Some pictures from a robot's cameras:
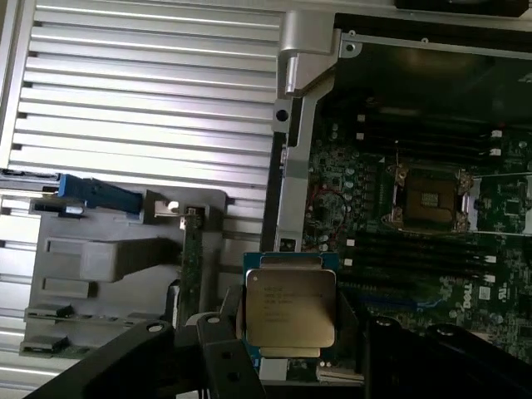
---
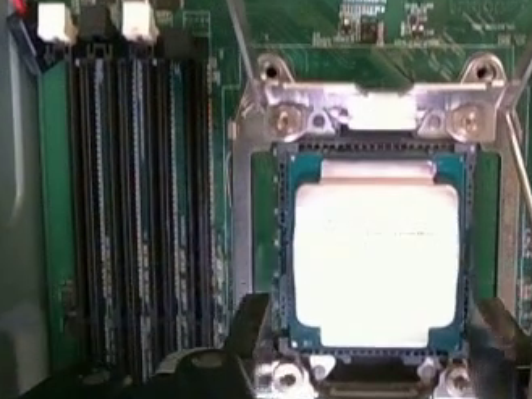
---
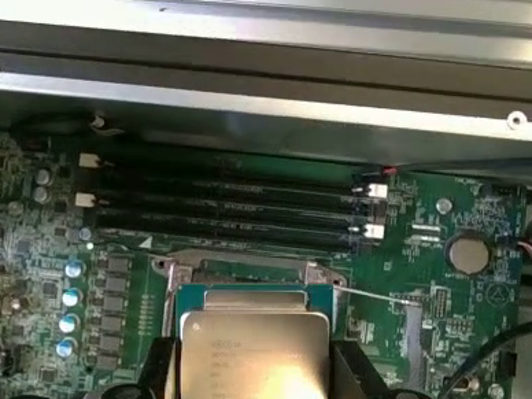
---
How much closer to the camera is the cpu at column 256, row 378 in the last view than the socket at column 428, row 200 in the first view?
219 mm.
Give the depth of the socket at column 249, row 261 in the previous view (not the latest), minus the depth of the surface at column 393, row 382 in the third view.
-116 mm.
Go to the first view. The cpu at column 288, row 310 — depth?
140 mm.
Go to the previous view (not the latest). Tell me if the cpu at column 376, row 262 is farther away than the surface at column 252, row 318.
Yes.
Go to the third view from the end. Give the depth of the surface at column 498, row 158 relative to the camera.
367 mm.
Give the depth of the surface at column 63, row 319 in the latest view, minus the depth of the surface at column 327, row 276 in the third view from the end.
133 mm.
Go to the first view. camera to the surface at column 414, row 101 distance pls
338 mm.
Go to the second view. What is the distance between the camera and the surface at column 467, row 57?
159 mm.
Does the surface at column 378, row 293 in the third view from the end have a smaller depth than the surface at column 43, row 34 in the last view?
No.
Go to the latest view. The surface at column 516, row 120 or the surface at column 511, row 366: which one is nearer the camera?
The surface at column 516, row 120.
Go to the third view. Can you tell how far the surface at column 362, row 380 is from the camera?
123 mm.
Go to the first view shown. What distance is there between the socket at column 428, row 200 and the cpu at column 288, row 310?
283 mm.
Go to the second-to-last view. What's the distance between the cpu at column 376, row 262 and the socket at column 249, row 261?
34 mm.
